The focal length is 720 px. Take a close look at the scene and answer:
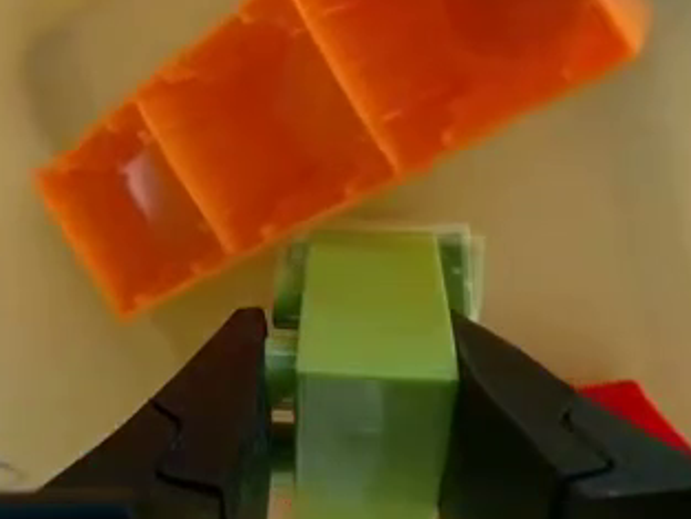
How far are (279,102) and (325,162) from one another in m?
0.01

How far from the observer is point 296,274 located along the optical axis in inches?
4.20

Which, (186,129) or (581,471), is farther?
(186,129)

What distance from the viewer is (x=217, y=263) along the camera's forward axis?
0.11m

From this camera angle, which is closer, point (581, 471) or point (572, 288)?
point (581, 471)

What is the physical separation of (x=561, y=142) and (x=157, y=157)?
8.0cm

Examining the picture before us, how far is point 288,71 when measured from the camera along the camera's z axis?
105 millimetres

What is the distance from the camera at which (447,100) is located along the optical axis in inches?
3.70

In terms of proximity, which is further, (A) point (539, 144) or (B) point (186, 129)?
(A) point (539, 144)

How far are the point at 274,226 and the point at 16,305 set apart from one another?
7.5 centimetres

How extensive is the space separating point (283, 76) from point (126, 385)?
0.08 meters

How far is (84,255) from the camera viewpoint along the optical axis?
12.1 centimetres

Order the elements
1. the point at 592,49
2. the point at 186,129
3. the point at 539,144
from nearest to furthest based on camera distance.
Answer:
the point at 592,49, the point at 186,129, the point at 539,144

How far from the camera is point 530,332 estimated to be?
151 mm

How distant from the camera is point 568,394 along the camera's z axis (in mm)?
79

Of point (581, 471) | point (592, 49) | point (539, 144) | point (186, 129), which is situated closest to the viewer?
point (581, 471)

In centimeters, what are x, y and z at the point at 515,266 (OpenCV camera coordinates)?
(3.4, 0.1, 14.9)

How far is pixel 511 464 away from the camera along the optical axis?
72mm

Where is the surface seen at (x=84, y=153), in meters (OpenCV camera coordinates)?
(-0.044, -0.018, 0.117)

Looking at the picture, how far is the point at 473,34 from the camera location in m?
0.09

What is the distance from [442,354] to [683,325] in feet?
0.28

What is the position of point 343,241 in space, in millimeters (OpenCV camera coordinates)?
(-1, -3, 109)

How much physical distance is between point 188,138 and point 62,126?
0.170ft
